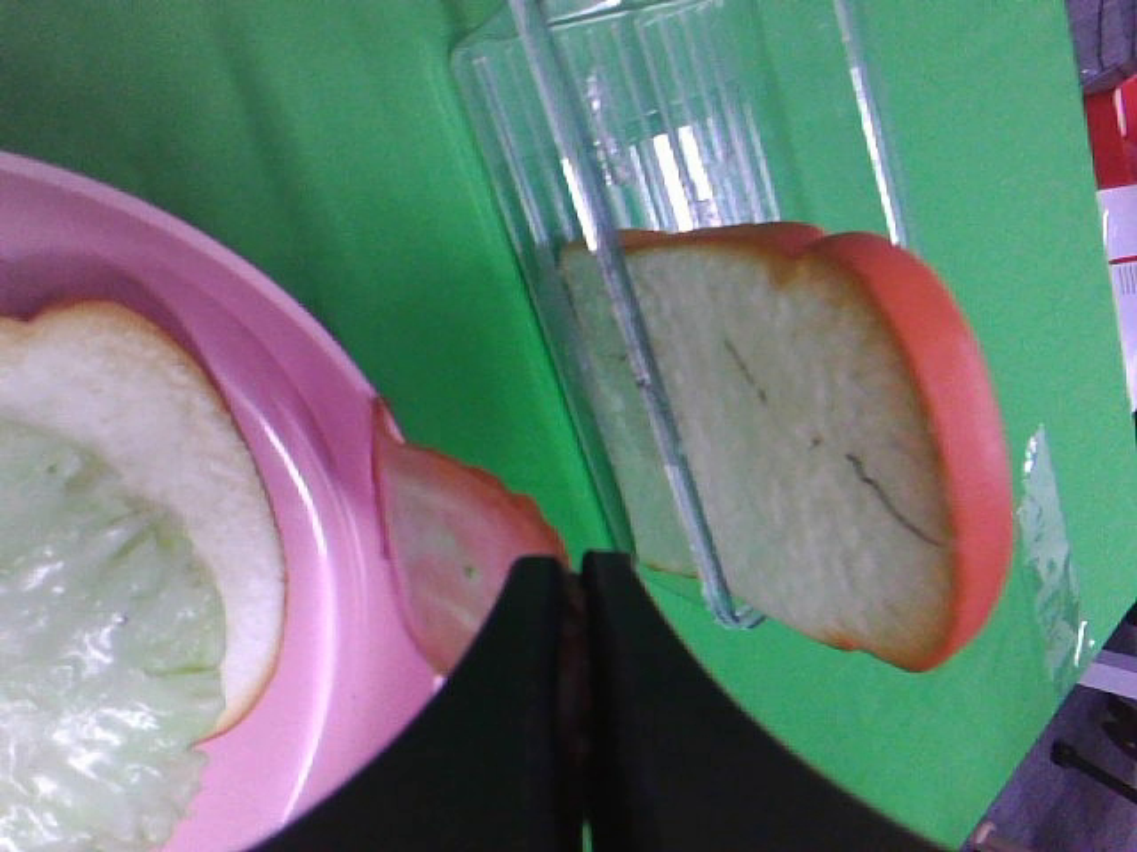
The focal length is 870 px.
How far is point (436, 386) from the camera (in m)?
0.25
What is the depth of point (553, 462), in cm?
27.4
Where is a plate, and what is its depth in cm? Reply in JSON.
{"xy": [352, 678], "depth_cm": 21.8}
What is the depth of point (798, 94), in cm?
34.6
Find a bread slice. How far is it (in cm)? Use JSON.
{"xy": [93, 373], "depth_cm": 17.5}
